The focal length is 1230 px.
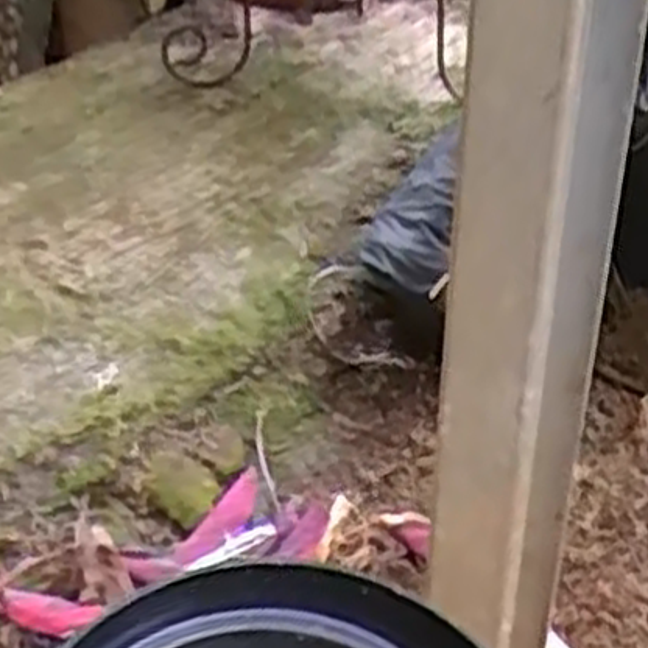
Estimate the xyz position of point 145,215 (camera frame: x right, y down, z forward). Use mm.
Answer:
(-174, -105, 1209)

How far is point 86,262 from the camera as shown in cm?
114.8

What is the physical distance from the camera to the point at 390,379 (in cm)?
105.6

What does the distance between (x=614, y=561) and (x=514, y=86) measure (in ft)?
1.829

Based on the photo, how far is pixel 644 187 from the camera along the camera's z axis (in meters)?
1.017

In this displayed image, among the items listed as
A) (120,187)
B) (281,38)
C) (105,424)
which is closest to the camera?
(105,424)

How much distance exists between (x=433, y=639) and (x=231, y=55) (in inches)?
45.56

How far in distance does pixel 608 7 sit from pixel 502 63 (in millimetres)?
42

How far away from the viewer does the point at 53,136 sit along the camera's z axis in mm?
1283

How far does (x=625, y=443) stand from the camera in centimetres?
98.2

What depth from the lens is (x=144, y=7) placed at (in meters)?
1.791

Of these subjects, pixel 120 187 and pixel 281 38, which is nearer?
pixel 120 187

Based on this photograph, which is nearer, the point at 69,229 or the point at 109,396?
the point at 109,396

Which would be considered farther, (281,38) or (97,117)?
(281,38)

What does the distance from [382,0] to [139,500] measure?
97.0 centimetres

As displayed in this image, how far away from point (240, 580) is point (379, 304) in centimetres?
68.2

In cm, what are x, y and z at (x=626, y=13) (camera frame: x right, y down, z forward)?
(10.1, -10.3, 40.8)

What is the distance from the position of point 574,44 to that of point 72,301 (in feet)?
2.606

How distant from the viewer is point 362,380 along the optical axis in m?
1.054

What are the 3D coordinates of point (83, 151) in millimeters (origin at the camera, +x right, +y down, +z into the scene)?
(-243, -174, 1258)

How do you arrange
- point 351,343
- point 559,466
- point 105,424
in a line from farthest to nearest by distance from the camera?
1. point 351,343
2. point 105,424
3. point 559,466

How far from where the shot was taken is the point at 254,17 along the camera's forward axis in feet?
5.177

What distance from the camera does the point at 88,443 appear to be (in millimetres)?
937
